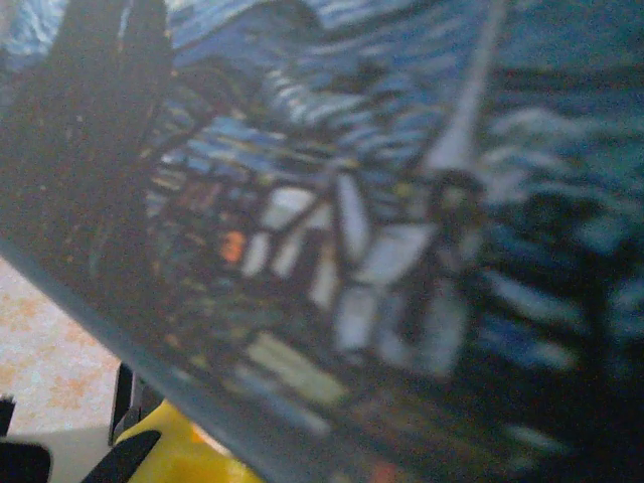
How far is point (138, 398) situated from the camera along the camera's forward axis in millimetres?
159

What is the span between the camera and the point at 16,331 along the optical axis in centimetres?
55.3

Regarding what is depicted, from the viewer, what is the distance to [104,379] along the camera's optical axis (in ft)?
2.046

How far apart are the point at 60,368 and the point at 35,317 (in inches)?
3.37

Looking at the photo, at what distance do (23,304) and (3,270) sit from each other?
5.5 cm

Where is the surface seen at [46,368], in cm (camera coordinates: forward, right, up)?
(57.3, -41.1, -19.2)

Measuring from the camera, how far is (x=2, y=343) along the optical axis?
1.776 ft

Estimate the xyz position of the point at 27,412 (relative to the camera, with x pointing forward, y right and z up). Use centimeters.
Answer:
(55.3, -42.3, -24.7)

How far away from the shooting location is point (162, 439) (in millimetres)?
61

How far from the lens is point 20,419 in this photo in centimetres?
54.7

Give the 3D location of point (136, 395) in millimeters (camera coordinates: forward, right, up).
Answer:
(161, -78, -65)

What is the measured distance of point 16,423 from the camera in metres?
0.544

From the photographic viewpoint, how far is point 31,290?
569 millimetres

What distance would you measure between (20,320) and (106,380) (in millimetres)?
155

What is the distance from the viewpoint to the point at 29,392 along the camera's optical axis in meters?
0.557
